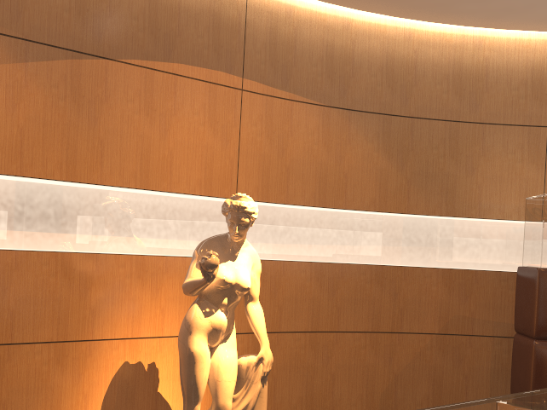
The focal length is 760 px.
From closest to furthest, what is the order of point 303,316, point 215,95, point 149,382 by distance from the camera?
point 149,382, point 215,95, point 303,316

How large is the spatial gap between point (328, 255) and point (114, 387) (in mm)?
1923

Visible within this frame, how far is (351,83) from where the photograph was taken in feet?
18.8

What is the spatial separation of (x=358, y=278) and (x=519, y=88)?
198 cm

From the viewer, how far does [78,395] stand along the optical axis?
4319 millimetres

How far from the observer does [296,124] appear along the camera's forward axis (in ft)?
18.0

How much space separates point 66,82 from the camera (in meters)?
4.29

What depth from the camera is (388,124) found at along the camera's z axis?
19.2ft

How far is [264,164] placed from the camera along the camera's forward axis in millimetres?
5316

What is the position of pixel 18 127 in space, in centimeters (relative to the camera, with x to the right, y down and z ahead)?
(-139, -42, 409)

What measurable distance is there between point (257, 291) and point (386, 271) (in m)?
1.70

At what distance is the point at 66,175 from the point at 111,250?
0.53 m

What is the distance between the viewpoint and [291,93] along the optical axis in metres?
5.47

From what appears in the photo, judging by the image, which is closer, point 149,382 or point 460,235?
point 149,382

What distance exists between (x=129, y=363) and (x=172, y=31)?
209 centimetres

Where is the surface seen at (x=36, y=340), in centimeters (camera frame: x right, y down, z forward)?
(-133, 76, 414)

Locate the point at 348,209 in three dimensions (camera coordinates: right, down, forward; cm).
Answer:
(56, 3, 570)

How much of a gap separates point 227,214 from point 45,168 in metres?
1.05

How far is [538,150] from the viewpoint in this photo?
19.8ft

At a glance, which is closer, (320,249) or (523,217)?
(320,249)

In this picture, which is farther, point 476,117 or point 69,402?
point 476,117

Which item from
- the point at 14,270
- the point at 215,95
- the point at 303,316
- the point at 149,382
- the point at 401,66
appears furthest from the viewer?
the point at 401,66

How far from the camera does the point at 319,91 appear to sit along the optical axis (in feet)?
18.4
